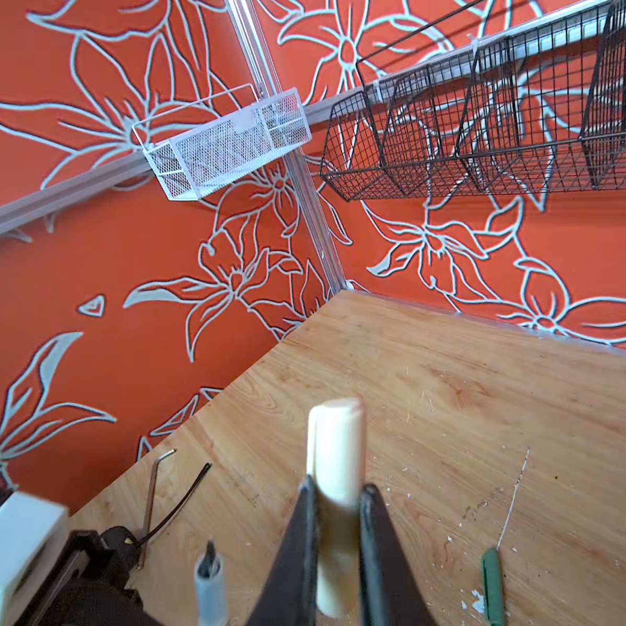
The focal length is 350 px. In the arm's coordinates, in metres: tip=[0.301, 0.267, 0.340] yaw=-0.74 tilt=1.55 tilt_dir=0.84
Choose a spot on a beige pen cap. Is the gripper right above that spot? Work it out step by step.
Beige pen cap: at (336, 449)
Where the gripper would land: (335, 503)
Error right in the picture ≈ 0.007 m
Error up in the picture ≈ -0.002 m
Picture right, in the arm's axes = (cos(yaw), sin(yaw)) = (cos(-0.74), sin(-0.74)) = (0.738, -0.674)
Picture up, in the arm's axes = (-sin(yaw), cos(yaw)) = (0.674, 0.738)
Move = error right · picture right + error up · picture up = 0.007 · (0.738, -0.674) + (-0.002) · (0.674, 0.738) = (0.004, -0.006) m
Target = tip + move = (0.301, 0.267) + (0.004, -0.006) = (0.305, 0.261) m
Length of the move = √(0.004² + (-0.006)²) = 0.007 m
Lined up (within 0.02 m)? 0.007 < 0.02, so yes
